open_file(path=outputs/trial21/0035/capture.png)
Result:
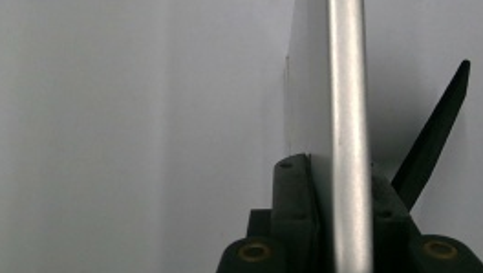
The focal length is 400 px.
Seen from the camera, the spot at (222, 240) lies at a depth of 8.6 inches.
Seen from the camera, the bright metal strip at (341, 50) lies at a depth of 2.8 inches.
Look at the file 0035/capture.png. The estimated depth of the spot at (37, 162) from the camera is 9.3 inches.
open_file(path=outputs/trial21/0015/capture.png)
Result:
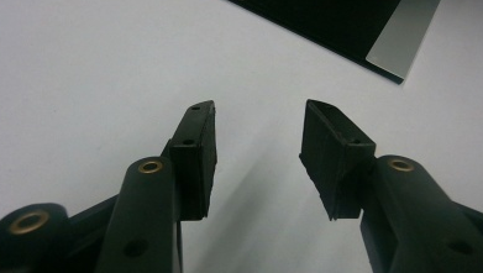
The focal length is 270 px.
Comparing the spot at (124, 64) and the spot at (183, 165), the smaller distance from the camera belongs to the spot at (183, 165).
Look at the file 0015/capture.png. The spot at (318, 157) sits 3.7 inches from the camera.
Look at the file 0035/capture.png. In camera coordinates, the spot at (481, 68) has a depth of 8.3 inches.
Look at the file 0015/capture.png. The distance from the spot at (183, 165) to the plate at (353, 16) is 8.1 inches.
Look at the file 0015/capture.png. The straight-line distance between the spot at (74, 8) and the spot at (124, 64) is 2.8 inches.
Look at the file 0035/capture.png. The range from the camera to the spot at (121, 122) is 9.1 inches.
